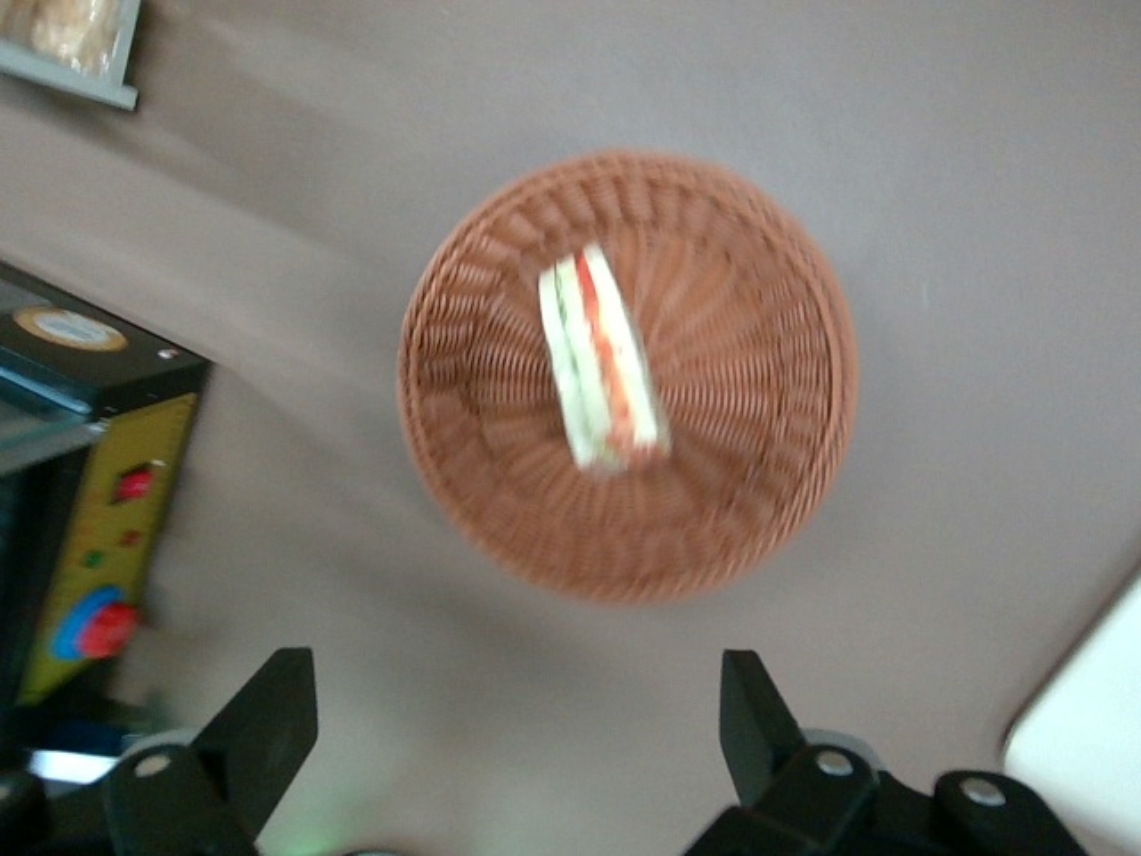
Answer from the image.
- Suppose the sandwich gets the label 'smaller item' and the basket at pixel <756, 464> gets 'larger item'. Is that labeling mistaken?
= no
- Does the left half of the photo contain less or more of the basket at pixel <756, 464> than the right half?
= less
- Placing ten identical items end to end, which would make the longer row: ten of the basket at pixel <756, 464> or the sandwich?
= the basket
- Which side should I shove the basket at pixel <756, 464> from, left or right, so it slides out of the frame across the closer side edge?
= left
